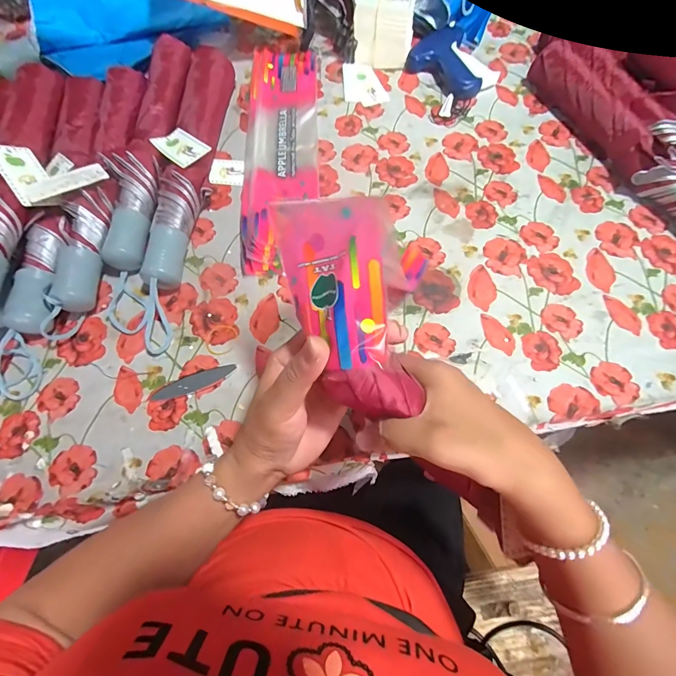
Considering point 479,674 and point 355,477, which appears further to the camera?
point 355,477

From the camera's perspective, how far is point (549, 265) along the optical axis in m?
0.386

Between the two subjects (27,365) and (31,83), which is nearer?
(27,365)

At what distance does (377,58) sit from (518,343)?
448 mm

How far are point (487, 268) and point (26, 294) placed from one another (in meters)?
0.469

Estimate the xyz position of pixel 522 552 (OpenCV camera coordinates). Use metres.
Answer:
(0.127, 0.147, 0.245)

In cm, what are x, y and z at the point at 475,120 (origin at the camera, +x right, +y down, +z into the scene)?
(18.4, -29.0, 47.6)

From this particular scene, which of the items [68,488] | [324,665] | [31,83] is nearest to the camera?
[324,665]

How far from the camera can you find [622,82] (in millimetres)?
447

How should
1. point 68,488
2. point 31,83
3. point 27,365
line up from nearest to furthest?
point 68,488 < point 27,365 < point 31,83

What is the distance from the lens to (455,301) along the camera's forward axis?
373mm

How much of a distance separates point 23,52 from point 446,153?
0.610 meters

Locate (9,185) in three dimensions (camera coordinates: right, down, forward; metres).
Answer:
(-0.324, -0.150, 0.352)

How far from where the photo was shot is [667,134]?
1.351 ft

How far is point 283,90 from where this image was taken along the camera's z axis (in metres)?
0.497

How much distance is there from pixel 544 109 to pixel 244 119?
1.336 feet

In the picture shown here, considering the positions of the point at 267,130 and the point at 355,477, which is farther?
the point at 267,130

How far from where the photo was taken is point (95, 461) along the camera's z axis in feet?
1.034

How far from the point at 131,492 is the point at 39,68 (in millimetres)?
512

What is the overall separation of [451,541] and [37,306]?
52.4 centimetres

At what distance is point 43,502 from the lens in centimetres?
30.2

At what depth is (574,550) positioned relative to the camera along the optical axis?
0.651 feet

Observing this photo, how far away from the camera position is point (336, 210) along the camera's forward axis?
198 mm
